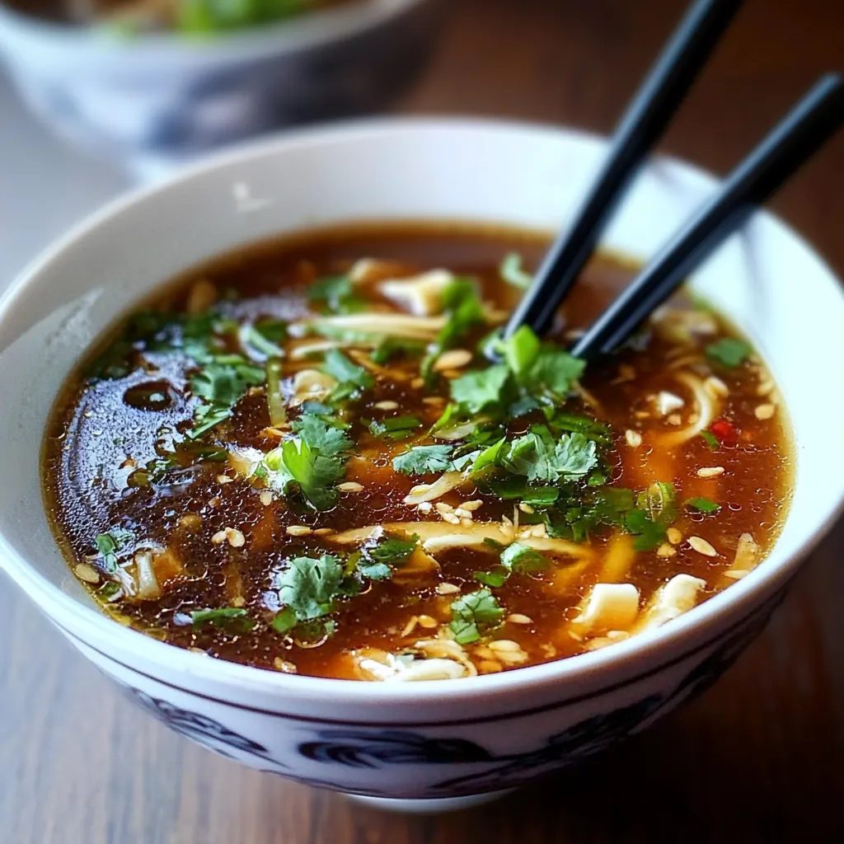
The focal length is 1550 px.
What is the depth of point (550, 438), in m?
0.292
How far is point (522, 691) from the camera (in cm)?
22.7
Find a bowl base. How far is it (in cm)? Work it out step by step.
Location: (429, 804)
Endpoints: (346, 797), (515, 790)
Size in the image = sqrt((515 - 346)^2 + (797 - 790)^2) = 169 px
True size ≈ 3.1 cm
Depth = focal length * true size / size in the image = 1550 * 3.1 / 169 = 28.4 cm
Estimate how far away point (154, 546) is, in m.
0.273
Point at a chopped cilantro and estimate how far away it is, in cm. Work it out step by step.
Location: (550, 456)
Endpoints: (502, 458), (597, 455)
Size in the image = sqrt((597 - 502)^2 + (458 - 455)^2) = 95 px
True size ≈ 1.7 cm
Depth = focal length * true size / size in the image = 1550 * 1.7 / 95 = 27.7 cm
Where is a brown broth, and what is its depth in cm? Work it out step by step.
Location: (392, 608)
Endpoints: (48, 492), (787, 452)
Size in the image = sqrt((787 - 48)^2 + (492 - 452)^2) = 740 px
True size ≈ 13.6 cm
Depth = focal length * true size / size in the image = 1550 * 13.6 / 740 = 28.5 cm
